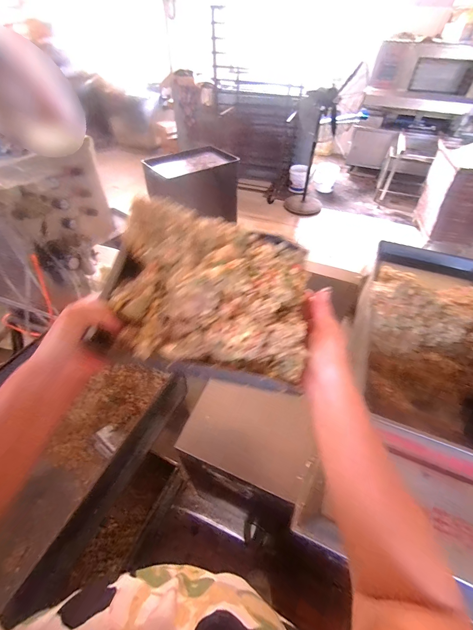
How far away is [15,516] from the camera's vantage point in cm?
69.9

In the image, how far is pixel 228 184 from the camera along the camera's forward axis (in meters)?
2.330

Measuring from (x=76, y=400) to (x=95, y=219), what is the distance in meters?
0.774

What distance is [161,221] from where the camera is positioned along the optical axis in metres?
0.337

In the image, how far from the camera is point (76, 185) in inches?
41.89

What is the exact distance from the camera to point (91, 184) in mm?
1123

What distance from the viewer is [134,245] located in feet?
1.149

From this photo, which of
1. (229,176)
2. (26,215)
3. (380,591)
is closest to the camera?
(380,591)

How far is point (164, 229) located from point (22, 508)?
2.807ft

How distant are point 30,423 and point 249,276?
284 mm

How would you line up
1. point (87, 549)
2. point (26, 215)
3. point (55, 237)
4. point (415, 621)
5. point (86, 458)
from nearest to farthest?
point (415, 621), point (87, 549), point (86, 458), point (26, 215), point (55, 237)

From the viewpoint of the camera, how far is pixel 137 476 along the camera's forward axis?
775mm

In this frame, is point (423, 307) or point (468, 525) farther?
point (423, 307)

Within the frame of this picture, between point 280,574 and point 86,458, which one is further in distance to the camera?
point 280,574

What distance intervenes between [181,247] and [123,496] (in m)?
0.754

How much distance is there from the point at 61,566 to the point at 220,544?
637mm

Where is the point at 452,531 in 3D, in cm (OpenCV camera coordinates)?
(28.6, 28.6, 35.9)

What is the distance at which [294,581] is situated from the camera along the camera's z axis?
0.915m

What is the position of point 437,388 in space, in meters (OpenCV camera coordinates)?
(0.369, 0.135, 0.498)

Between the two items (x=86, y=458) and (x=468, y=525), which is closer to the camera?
(x=468, y=525)

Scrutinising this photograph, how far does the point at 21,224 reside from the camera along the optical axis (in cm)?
84.2

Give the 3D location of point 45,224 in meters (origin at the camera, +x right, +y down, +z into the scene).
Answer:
(-0.662, -0.314, 0.938)
